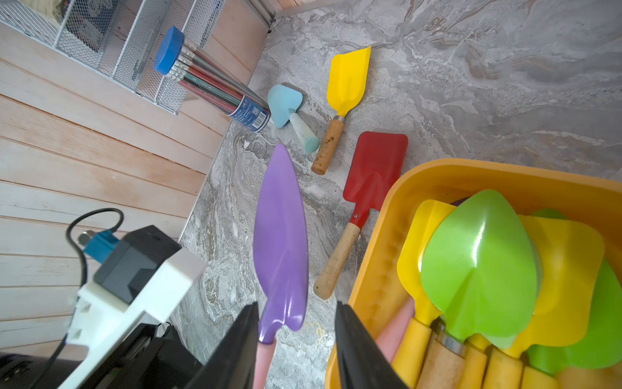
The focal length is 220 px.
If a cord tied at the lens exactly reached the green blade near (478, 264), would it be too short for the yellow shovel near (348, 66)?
Yes.

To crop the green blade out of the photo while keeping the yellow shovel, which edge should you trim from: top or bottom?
Bottom.

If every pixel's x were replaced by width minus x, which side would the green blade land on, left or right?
Left.

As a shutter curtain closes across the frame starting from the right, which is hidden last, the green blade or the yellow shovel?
The yellow shovel.

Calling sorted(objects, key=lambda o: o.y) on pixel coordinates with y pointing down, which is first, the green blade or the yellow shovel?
The yellow shovel.

